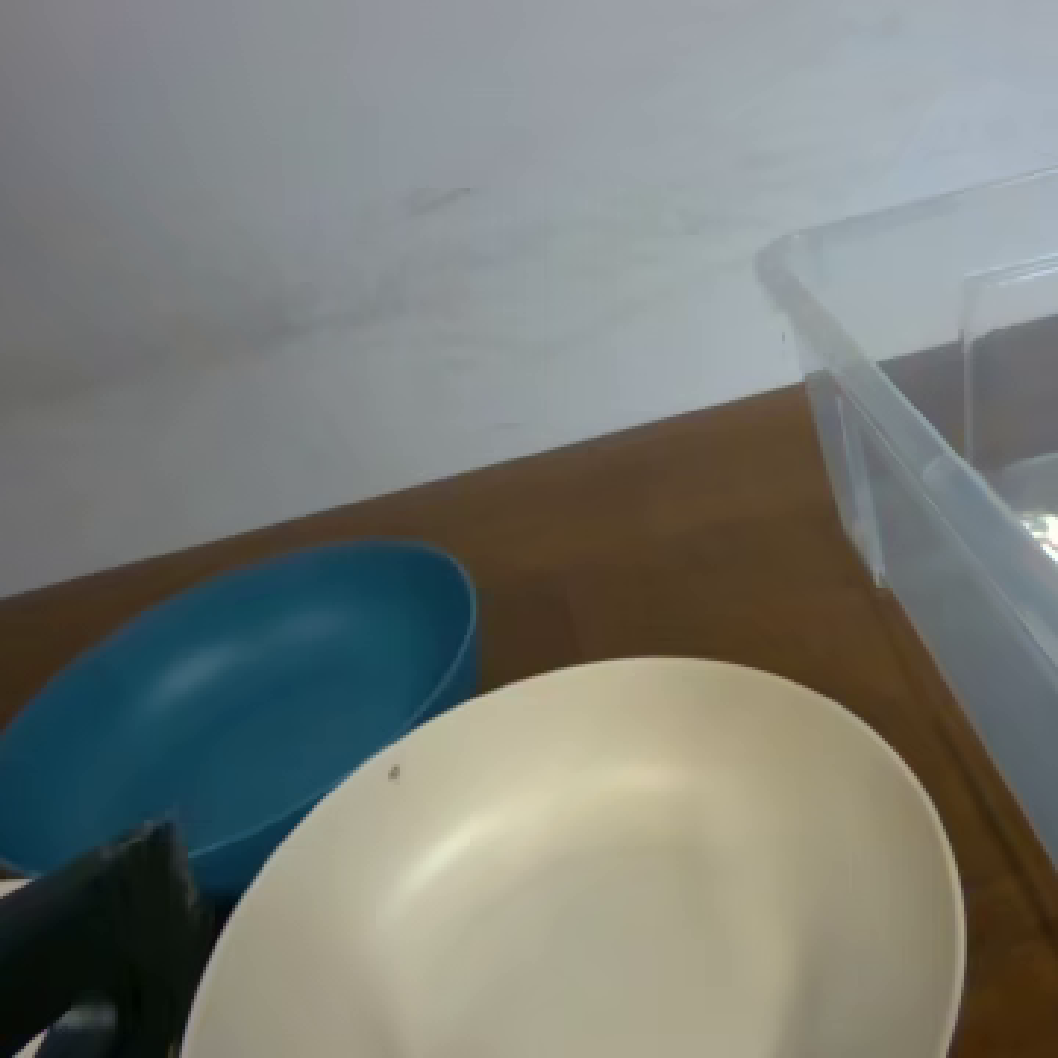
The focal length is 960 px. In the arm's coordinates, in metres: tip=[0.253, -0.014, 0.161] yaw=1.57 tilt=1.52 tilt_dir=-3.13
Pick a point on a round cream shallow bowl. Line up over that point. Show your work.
Round cream shallow bowl: pixel (630, 871)
Where the gripper would land: below the image
Error right in the image ~ -0.048 m
Error up in the image ~ 0.151 m
Image right, in the arm's axes = (cos(yaw), sin(yaw)) = (cos(1.57), sin(1.57)) = (0.001, 1.000)
Image up, in the arm's axes = (-sin(yaw), cos(yaw)) = (-1.000, 0.001)
Move = error right * image right + error up * image up = -0.048 * (0.001, 1.000) + 0.151 * (-1.000, 0.001) = (-0.151, -0.048) m
New position = tip + move = (0.253, -0.014) + (-0.151, -0.048) = (0.102, -0.062) m
Length of the move = sqrt((-0.151)**2 + (-0.048)**2) = 0.158 m
Lined up before the move (within 0.02 m)? 0.158 >= 0.02, so no
